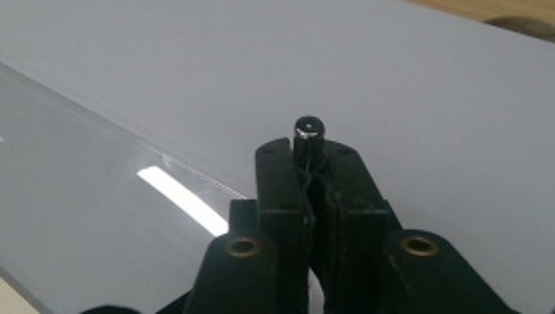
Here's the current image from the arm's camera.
Operator: Guess how far the surface at x=159, y=89 is from the lens. Use millimeters.
Robot: 190 mm.
Operator: how far between the surface at x=159, y=89 and the surface at x=368, y=5
Use millimeters.
Robot: 107 mm.
Operator: i need the depth for the surface at x=491, y=59
Use millimeters.
Robot: 183 mm.
Operator: How far does the surface at x=368, y=5 lie from the point of view of this shot? Use millimeters.
Robot: 211 mm.
Operator: Who's farther from the camera here, the surface at x=111, y=73 or the surface at x=399, y=170?
Robot: The surface at x=111, y=73.
Operator: What's the camera depth reading for the surface at x=523, y=135? Use millimeters.
Robot: 160 mm.
Operator: How far apart are the surface at x=111, y=73 and the surface at x=399, y=170 in real space, point to point? Use millimeters.
Robot: 134 mm.
Operator: How far away from the viewer does the surface at x=509, y=21 sit? Use millimeters.
Robot: 224 mm.
